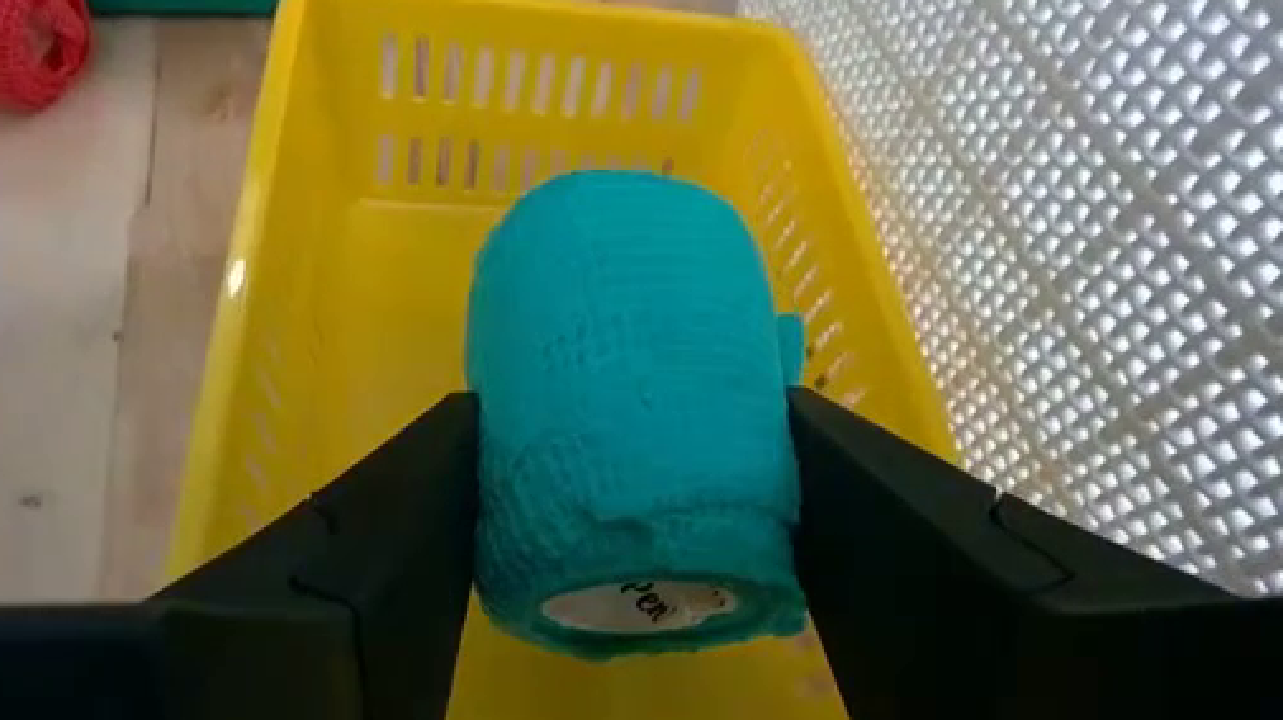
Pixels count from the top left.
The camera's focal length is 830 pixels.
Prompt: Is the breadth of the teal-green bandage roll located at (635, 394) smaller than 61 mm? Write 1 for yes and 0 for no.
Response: 1

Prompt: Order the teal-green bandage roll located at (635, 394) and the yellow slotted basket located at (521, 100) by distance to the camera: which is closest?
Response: the teal-green bandage roll

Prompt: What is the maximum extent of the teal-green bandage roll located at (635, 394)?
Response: 2.4 in

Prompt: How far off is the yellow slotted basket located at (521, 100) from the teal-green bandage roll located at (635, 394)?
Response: 4.6 in

